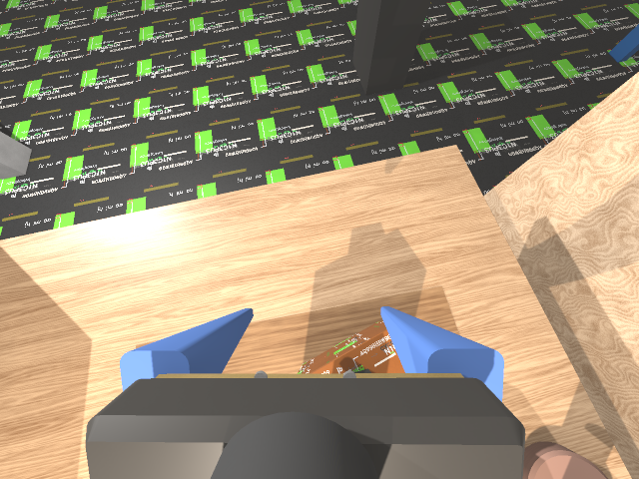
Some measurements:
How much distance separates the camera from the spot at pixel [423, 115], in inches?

49.4 inches

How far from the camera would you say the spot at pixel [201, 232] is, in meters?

0.356 meters

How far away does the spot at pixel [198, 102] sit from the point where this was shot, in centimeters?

135.5 centimeters

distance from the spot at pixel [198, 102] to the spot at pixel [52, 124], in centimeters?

85.9 centimeters

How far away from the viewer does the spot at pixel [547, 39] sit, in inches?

55.7 inches

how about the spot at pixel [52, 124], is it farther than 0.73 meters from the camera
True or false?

True

